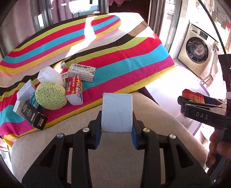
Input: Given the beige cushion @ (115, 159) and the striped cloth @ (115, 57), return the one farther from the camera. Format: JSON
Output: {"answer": "striped cloth"}
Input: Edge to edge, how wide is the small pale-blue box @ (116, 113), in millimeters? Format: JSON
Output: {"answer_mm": 34}
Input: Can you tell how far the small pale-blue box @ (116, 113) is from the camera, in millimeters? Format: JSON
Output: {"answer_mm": 95}
